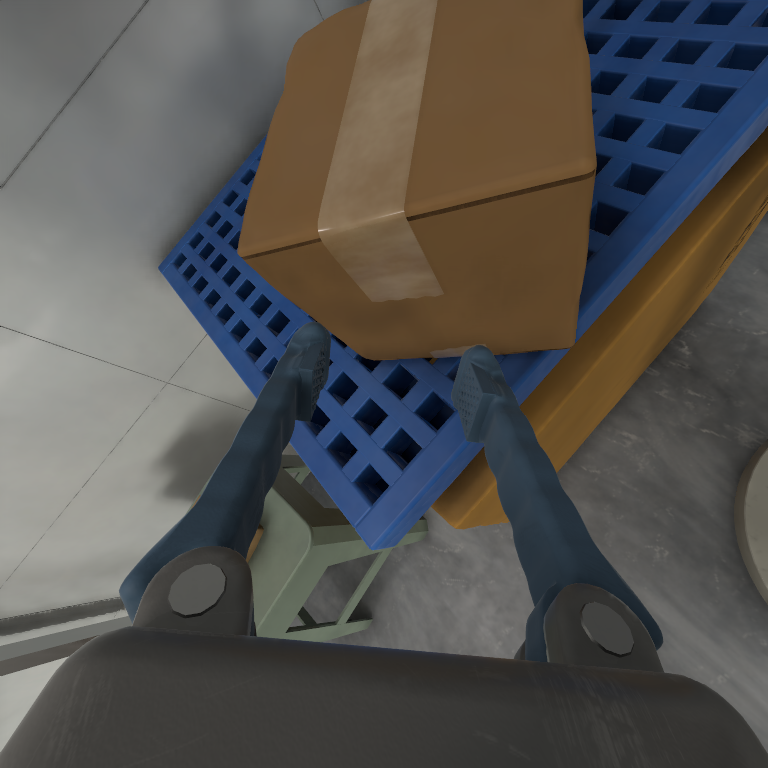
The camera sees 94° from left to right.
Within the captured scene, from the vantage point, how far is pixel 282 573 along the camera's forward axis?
56.7 centimetres

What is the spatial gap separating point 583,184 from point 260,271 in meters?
0.151

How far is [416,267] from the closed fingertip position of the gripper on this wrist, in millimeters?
48

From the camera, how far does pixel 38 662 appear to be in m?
0.724

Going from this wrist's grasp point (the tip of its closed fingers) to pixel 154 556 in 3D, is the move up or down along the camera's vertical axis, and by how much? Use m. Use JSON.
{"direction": "down", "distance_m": 0.043}

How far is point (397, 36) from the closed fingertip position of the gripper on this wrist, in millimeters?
164

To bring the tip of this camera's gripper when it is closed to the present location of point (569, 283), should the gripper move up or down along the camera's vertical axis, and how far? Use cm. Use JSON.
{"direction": "up", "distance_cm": 3.9}

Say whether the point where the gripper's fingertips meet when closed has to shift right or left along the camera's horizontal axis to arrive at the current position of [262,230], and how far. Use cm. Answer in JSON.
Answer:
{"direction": "left", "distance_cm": 6.4}

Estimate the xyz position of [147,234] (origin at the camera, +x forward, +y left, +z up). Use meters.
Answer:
(0.499, 0.331, 0.209)

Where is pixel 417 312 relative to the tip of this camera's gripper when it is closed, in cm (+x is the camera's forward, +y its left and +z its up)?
(3.6, -1.5, 3.4)

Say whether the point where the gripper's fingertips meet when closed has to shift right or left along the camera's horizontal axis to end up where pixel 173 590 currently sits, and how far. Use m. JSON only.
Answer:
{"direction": "left", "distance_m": 0.041}

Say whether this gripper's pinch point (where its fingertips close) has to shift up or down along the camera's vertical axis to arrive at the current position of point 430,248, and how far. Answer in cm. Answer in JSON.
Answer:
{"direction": "up", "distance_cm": 5.1}

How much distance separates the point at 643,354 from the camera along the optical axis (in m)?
0.590

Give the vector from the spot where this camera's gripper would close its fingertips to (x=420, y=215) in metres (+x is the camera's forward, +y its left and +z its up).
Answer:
(-0.035, -0.010, 0.058)

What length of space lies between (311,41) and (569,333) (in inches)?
9.26

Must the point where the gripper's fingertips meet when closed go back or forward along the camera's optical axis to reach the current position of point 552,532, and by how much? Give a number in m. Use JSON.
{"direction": "back", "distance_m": 0.086}

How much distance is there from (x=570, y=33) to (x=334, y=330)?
182 millimetres

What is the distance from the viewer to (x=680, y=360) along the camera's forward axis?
827 mm

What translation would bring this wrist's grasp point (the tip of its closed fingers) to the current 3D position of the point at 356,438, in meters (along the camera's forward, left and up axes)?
(0.112, 0.027, -0.053)

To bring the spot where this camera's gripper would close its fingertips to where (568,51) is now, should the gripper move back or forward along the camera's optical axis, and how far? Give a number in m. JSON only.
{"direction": "back", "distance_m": 0.046}
